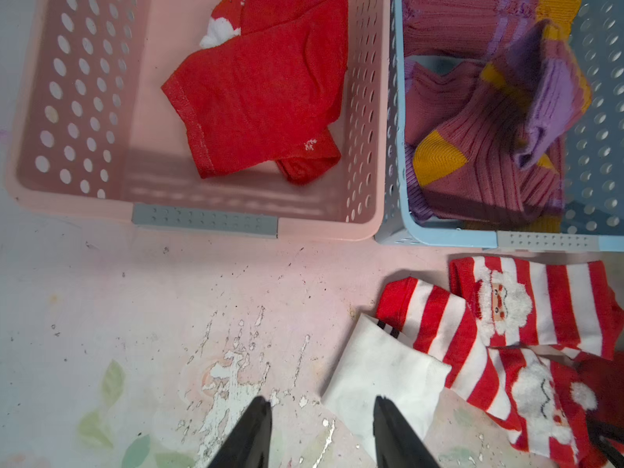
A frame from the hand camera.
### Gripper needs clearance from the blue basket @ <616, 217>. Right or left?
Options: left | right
left

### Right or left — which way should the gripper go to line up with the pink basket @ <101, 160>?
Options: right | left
left

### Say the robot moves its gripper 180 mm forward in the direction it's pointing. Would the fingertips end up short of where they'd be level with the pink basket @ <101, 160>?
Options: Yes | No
No

